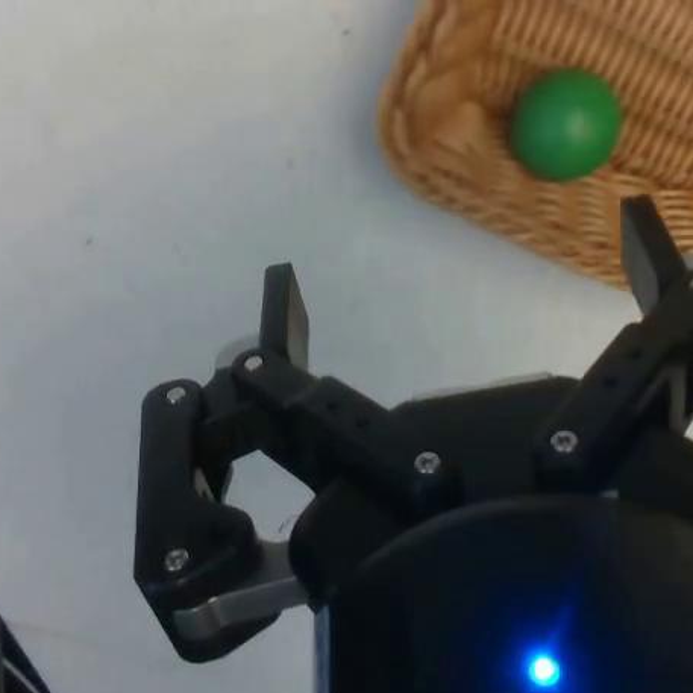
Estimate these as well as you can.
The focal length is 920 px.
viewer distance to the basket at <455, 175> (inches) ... 14.4
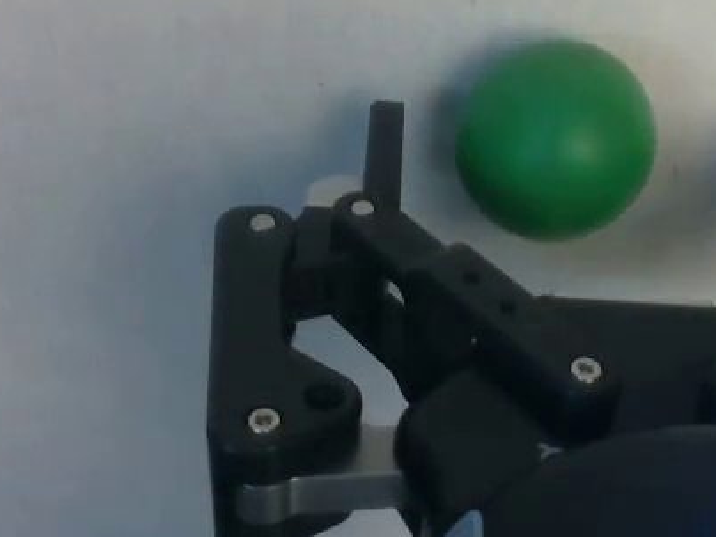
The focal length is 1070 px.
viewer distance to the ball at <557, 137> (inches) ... 8.4
